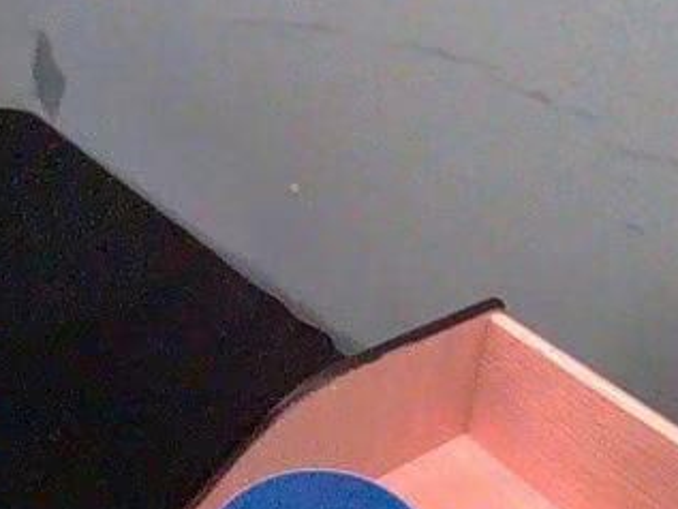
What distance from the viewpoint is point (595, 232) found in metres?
0.341

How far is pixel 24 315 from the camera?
1.657 ft

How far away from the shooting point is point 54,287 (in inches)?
21.06

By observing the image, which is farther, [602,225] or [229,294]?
[229,294]

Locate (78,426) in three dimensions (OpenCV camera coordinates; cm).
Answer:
(-13.6, 8.9, 42.4)

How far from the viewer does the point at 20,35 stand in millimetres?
756

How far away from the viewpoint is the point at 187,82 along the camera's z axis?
55.3 cm

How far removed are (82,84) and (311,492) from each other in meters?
0.596

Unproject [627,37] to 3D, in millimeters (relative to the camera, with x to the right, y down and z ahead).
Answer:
(99, -74, 307)

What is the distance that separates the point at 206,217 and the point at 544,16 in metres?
0.317

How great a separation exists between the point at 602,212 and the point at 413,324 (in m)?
0.139

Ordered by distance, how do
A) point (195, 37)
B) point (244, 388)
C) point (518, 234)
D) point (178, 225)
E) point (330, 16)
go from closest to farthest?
point (518, 234) < point (330, 16) < point (244, 388) < point (195, 37) < point (178, 225)

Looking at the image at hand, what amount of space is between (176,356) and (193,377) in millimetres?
23

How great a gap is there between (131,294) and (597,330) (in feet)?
0.979

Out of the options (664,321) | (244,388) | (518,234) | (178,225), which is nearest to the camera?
(664,321)

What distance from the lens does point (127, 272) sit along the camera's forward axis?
555 mm

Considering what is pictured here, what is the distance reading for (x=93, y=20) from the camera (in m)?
0.631

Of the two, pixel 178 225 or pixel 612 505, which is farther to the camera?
pixel 178 225

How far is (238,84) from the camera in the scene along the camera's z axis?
19.94 inches

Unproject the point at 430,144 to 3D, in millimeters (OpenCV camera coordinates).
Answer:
(41, -49, 398)

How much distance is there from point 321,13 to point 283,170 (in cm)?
10.0

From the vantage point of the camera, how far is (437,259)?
41.8cm

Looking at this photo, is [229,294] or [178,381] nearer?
[178,381]
